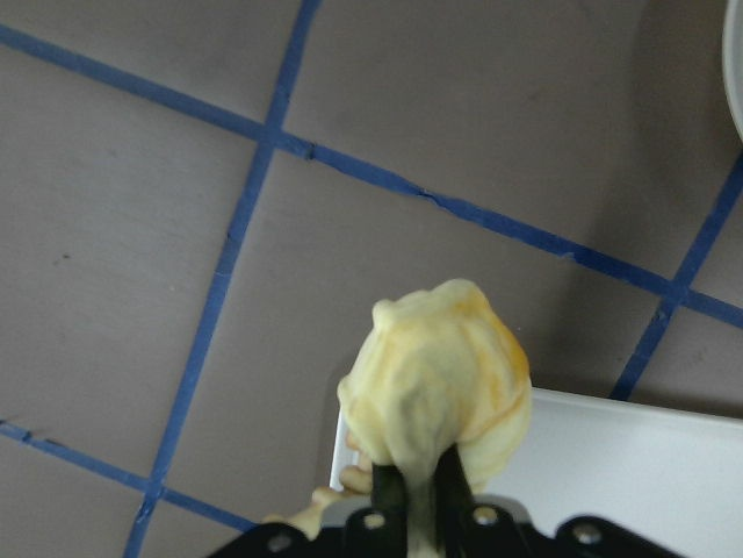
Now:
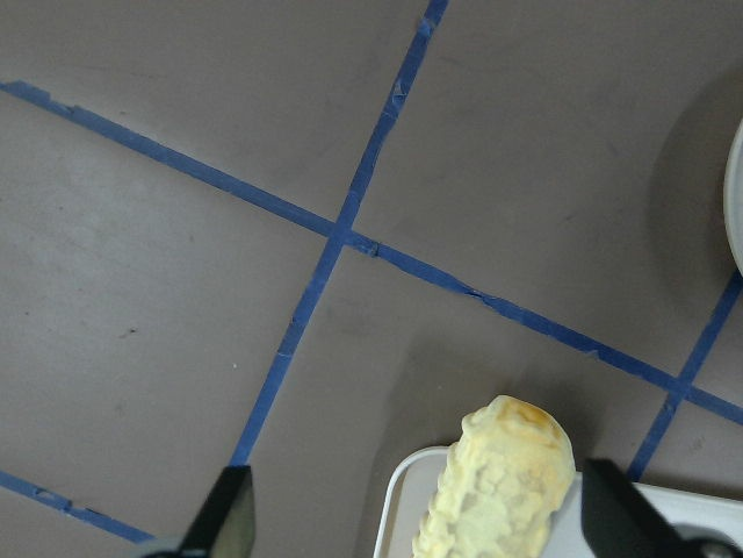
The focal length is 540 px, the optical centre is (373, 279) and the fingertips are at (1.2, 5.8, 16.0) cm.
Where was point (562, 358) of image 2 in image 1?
[532, 264]
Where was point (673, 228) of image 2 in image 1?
[664, 100]
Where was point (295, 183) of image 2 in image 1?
[216, 81]
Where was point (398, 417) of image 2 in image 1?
[351, 337]
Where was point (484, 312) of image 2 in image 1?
[438, 214]
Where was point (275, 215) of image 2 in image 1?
[199, 120]
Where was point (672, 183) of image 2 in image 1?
[662, 43]
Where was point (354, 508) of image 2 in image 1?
[309, 434]
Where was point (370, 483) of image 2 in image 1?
[325, 408]
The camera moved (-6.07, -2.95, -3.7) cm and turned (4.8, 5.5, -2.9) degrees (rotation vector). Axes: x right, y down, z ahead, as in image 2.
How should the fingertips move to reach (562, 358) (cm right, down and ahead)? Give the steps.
Match in image 1: (532, 264)
Lens distortion: small
Corrected for the turn = (532, 264) rotated by (-4.8, -5.5, 2.9) degrees = (477, 316)
Shift in x = 477 - 562 = -85 px
Pixels from centre = 477 - 373 = 104 px
Depth = (focal length * move right - pixels from centre * move ahead) / shift = (540 * (-6.07) - 104 * (-3.7)) / (-85) = (-3277.8 - (-384.8)) / (-85) = -2893 / (-85) = 34.0 cm
Right of the camera = (x - centre x) * depth / focal length = (562 - 373) * 34.0 / 540 = 11.9 cm
Down from the camera = (y - centre y) * depth / focal length = (358 - 279) * 34.0 / 540 = 5.0 cm
Offset = (right, down, depth) - fingertips = (11.9, 5.0, 34.0) - (1.2, 5.8, 16.0) = (10.7, -0.8, 18.0) cm
Would the fingertips close on that exact spot? no
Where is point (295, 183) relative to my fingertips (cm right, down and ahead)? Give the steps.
Match in image 1: (216, 81)
Lens distortion: small
Corrected for the turn = (216, 81) rotated by (-4.8, -5.5, 2.9) degrees = (173, 117)
Shift in x = 173 - 295 = -122 px
Pixels from centre = 173 - 373 = -200 px
Depth = (focal length * move right - pixels from centre * move ahead) / shift = (540 * (-6.07) - (-200) * (-3.7)) / (-122) = (-3277.8 - 740) / (-122) = -4017.8 / (-122) = 32.9 cm
Right of the camera = (x - centre x) * depth / focal length = (295 - 373) * 32.9 / 540 = -4.8 cm
Down from the camera = (y - centre y) * depth / focal length = (183 - 279) * 32.9 / 540 = -5.8 cm
Offset = (right, down, depth) - fingertips = (-4.8, -5.8, 32.9) - (1.2, 5.8, 16.0) = (-6.0, -11.6, 16.9) cm
Would the fingertips close on that exact spot? no
